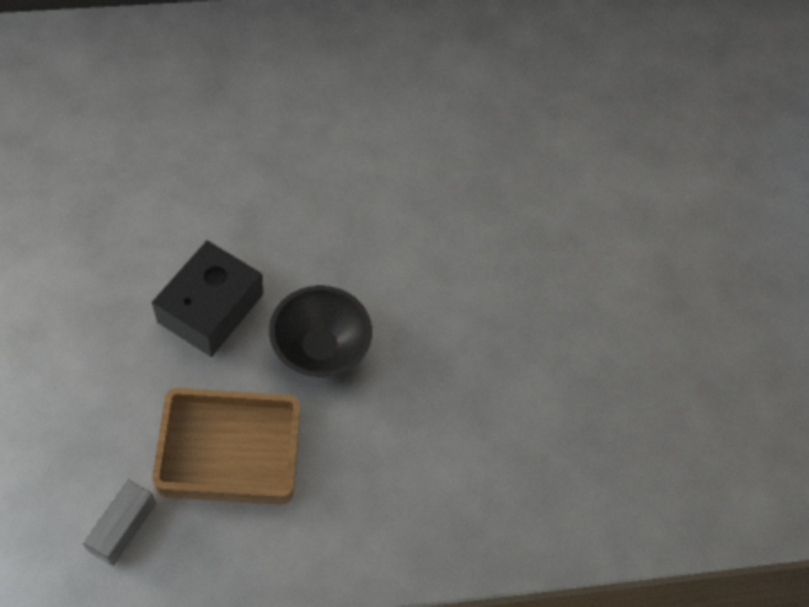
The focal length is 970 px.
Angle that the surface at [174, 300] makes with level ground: 1°
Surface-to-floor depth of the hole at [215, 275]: 9 mm
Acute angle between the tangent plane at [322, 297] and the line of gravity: 39°
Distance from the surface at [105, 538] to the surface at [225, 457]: 106 mm
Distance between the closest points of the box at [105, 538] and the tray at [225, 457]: 7 mm
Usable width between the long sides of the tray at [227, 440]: 70 mm
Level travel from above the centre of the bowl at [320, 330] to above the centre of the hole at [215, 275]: 95 mm
